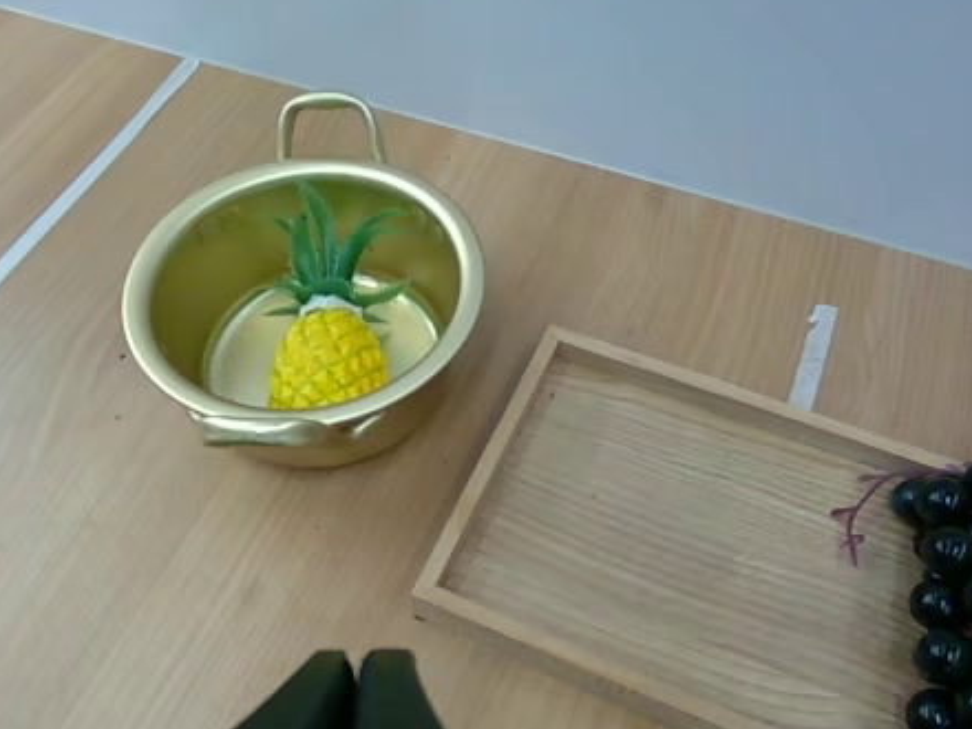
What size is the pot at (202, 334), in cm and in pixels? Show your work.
Real size ≈ 16.2 cm
Edges: (207, 185), (419, 423)
Size in the image = √((419 - 207)² + (423 - 185)²) = 319 px
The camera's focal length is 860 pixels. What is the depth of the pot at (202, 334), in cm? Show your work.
Depth = focal length × real size / size in the image = 860 × 16.2 / 319 = 43.7 cm
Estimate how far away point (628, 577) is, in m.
0.379
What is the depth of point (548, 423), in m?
0.423
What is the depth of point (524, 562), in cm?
38.5
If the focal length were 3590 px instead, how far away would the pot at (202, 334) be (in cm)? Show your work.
Depth = focal length × real size / size in the image = 3590 × 16.2 / 319 = 182.3 cm
